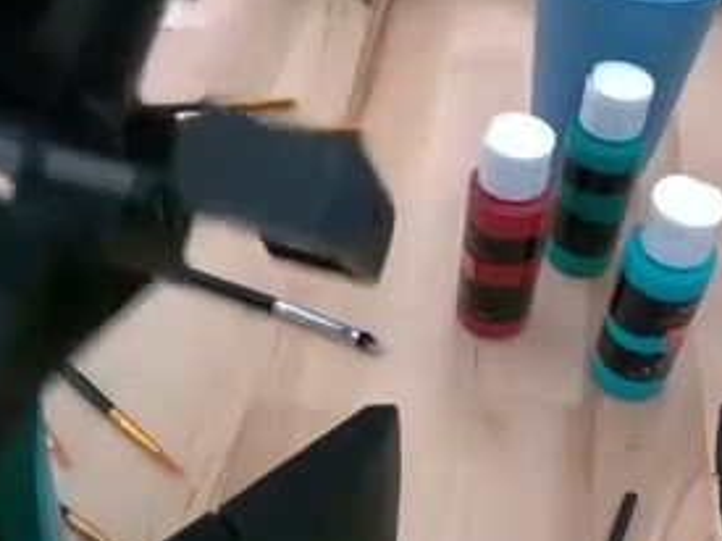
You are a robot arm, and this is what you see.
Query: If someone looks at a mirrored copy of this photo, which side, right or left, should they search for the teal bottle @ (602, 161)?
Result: Left
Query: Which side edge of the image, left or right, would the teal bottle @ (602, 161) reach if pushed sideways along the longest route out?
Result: Left
